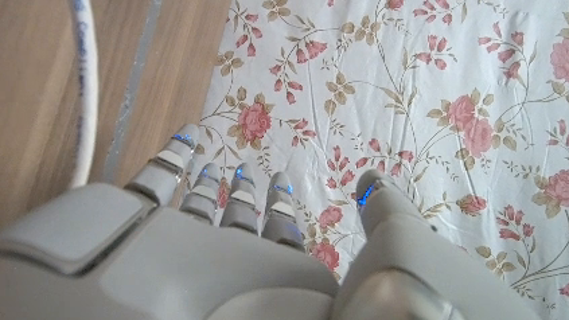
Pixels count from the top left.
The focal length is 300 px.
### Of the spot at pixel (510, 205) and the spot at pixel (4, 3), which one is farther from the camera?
spot at pixel (510, 205)

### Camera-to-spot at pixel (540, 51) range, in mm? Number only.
563

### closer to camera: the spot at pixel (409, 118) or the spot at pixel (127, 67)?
spot at pixel (127, 67)

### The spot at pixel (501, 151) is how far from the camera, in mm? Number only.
553

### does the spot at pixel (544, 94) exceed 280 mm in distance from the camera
yes

